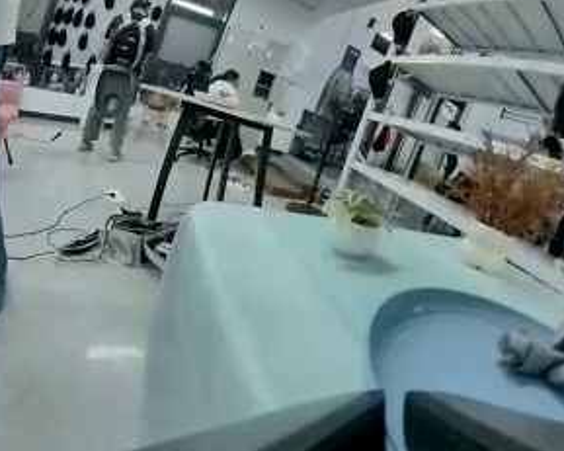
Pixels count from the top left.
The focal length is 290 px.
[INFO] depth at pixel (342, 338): 0.20 m.
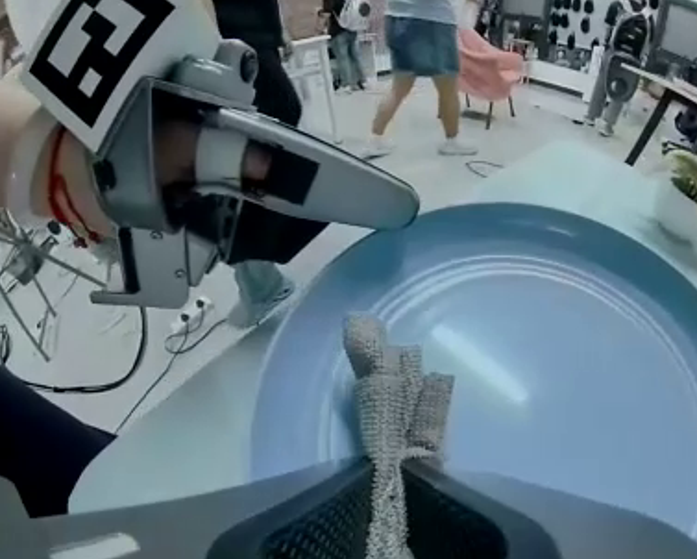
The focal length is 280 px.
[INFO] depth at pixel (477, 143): 1.90 m.
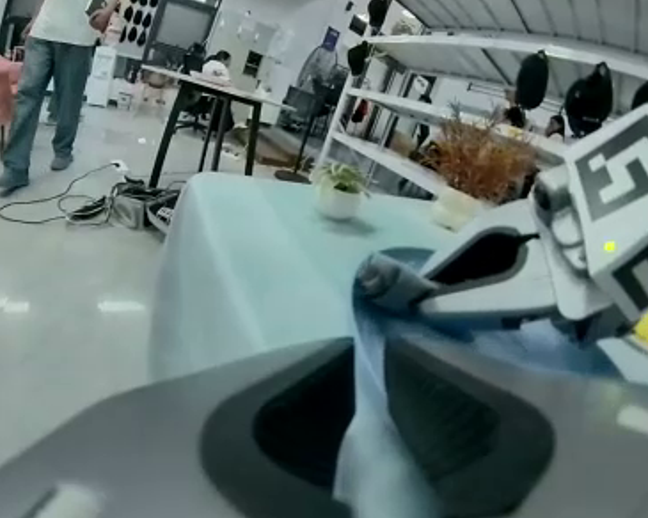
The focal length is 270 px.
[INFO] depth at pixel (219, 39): 3.17 m.
